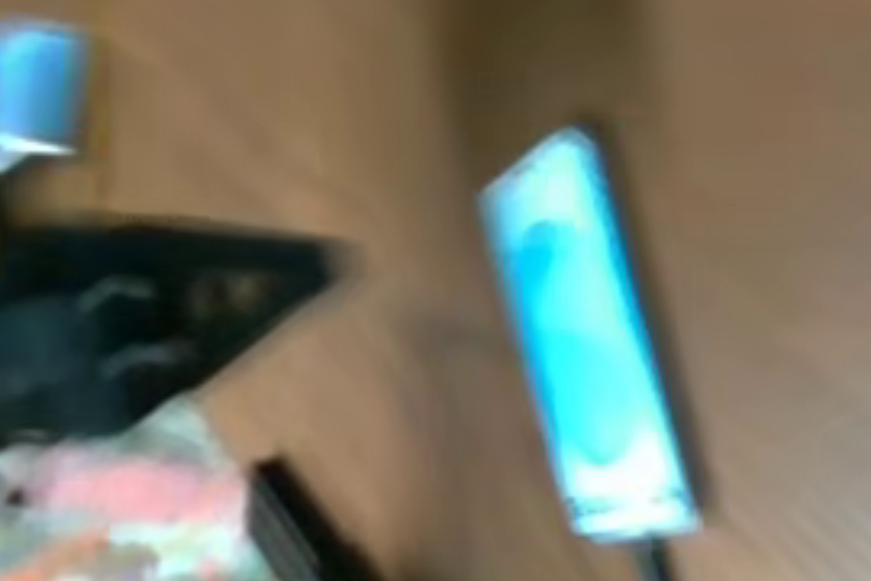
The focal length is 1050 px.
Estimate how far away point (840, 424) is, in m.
0.304
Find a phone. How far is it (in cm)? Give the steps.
Location: (546, 204)
Endpoints: (533, 150), (636, 537)
Apparent size = sqrt((636 - 533)^2 + (537 - 150)^2) = 400 px
Physical size ≈ 14.7 cm
Depth = focal length * physical size / apparent size = 1050 * 14.7 / 400 = 38.6 cm
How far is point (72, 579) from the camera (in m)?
1.134
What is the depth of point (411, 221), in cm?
48.3
